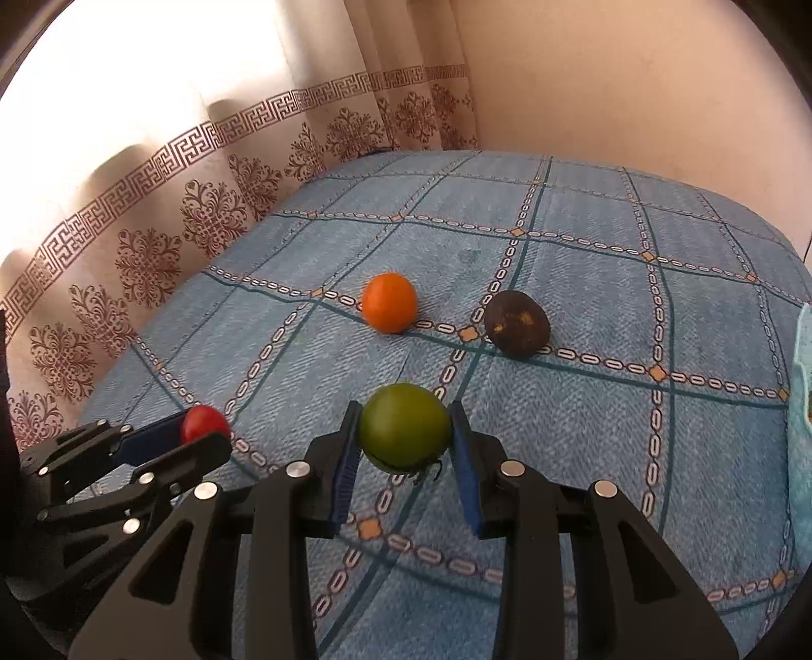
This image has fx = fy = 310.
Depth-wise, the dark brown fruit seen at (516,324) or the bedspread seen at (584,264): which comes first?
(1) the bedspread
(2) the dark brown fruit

2

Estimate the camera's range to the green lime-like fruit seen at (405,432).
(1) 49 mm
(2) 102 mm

2

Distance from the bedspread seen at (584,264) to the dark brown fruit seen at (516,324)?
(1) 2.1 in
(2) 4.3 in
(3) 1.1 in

2

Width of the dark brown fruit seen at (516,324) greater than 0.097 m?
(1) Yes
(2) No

2

